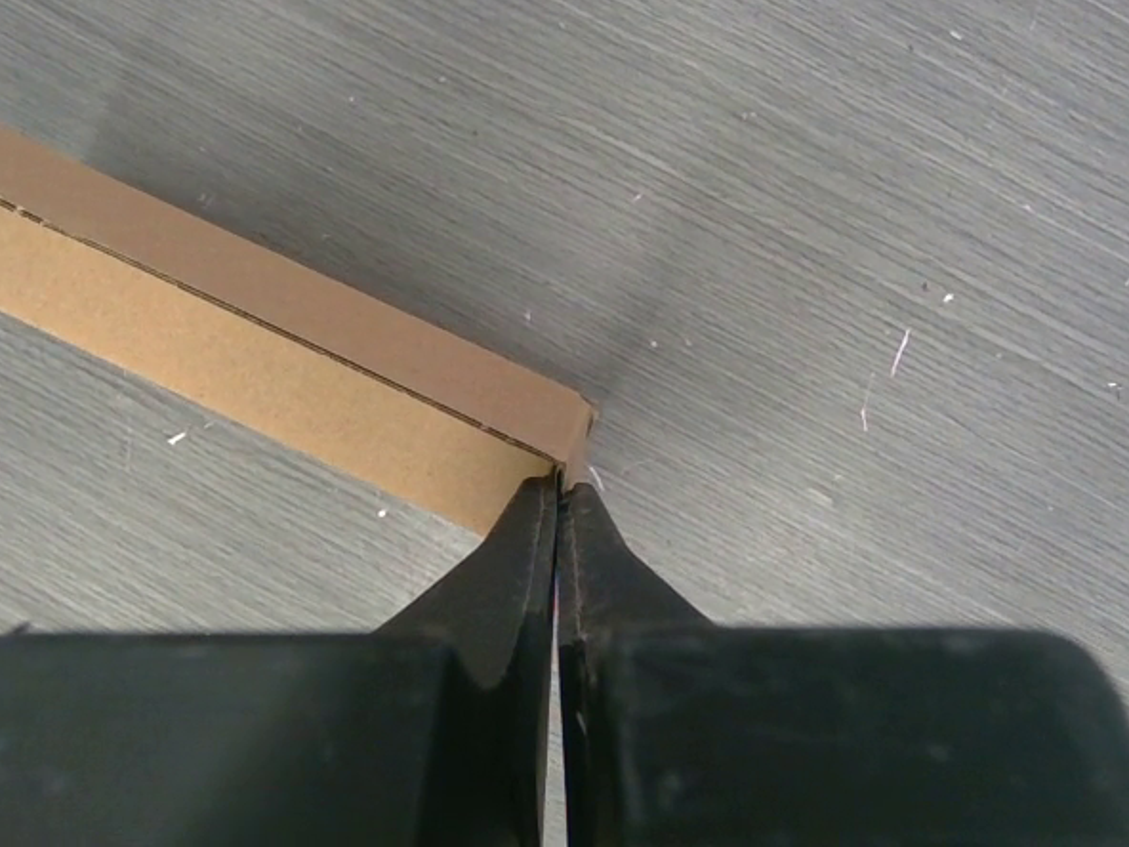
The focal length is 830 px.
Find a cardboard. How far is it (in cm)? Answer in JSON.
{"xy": [307, 361], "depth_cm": 14.7}
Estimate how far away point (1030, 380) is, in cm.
28.5
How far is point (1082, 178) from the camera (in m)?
0.283
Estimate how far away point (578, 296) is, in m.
0.289
